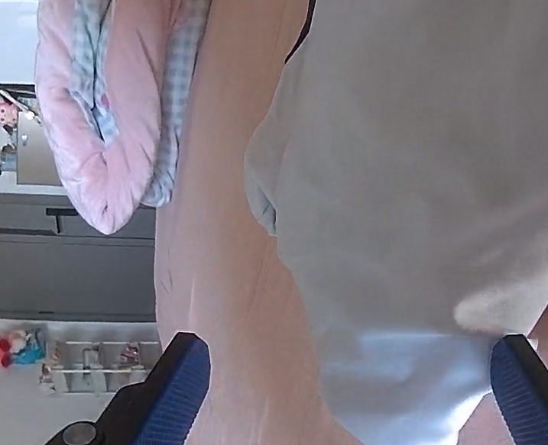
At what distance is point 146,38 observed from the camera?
80.8cm

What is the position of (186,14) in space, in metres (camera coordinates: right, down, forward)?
(-0.183, -0.405, 0.866)

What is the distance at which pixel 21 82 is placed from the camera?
88.21 inches

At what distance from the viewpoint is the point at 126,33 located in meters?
0.794

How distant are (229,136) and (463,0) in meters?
0.451

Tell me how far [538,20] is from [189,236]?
2.524 ft

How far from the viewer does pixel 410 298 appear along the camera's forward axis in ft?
0.465

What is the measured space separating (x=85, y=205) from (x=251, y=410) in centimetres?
65.8

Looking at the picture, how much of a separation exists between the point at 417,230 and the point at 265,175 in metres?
0.140

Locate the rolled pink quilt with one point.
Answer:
[118,59]

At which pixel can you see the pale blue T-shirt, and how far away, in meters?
[455,89], 0.137 meters

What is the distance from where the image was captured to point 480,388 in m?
0.123

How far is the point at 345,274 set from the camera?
0.179 metres

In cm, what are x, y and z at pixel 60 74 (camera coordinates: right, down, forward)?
(-43.1, -28.4, 84.2)

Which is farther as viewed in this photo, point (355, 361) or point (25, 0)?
point (25, 0)

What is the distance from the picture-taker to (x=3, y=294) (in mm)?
3072

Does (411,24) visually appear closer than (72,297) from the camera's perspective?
Yes

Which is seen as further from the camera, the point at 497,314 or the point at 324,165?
the point at 324,165

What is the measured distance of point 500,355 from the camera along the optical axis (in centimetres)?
10.2
